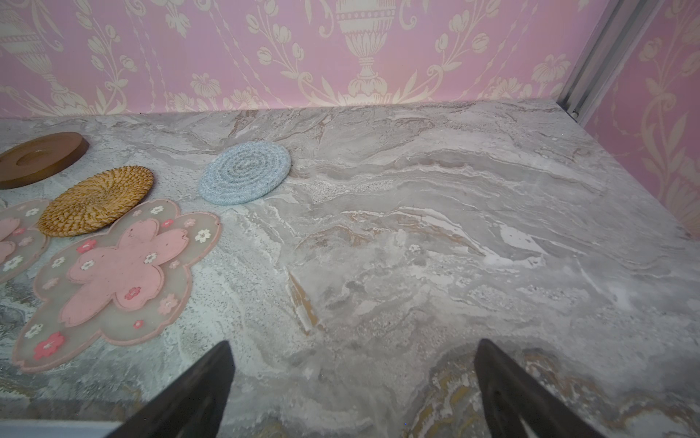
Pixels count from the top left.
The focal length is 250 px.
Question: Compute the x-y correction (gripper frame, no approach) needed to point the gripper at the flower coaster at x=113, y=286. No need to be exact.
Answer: Left by 20 cm, down by 5 cm

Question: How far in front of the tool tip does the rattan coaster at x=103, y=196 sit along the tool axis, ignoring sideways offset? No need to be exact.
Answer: About 19 cm

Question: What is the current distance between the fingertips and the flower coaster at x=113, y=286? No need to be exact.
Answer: About 23 cm

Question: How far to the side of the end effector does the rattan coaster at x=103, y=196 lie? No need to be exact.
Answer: Left by 28 cm

